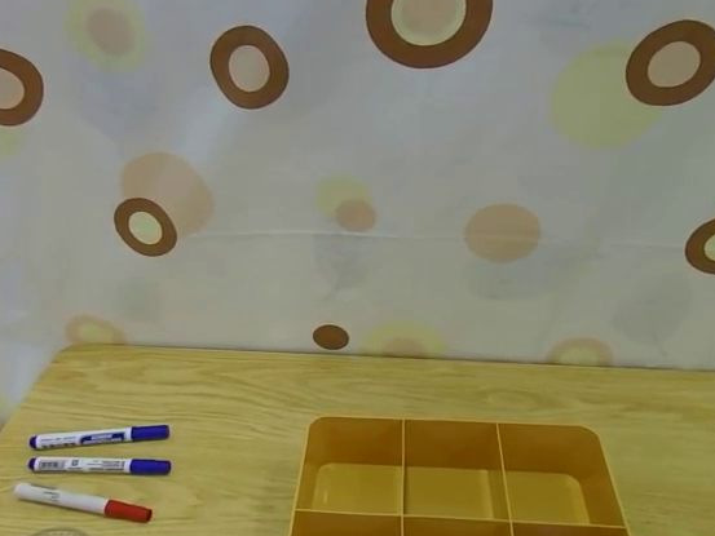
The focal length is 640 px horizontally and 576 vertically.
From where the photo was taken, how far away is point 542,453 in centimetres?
55.3

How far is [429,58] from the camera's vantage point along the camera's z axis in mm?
550

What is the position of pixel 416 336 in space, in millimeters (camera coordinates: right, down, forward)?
(69, 91, 754)

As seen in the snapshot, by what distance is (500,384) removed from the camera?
720 millimetres

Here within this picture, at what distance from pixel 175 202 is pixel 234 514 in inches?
13.63

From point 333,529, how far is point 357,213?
1.092 feet

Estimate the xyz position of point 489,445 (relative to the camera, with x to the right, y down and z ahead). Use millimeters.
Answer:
(116, 174, 561)

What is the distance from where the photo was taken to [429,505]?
58.3 centimetres

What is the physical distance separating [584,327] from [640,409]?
10.9 cm

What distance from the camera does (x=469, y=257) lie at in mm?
678

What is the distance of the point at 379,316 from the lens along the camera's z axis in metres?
0.74

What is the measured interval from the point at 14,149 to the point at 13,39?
0.11 m

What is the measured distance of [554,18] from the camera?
0.53m

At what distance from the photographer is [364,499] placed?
1.968 feet

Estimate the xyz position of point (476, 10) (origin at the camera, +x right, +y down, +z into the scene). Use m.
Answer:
(0.095, -0.229, 0.527)

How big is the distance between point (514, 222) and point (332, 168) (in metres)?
0.19

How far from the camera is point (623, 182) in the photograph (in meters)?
0.61
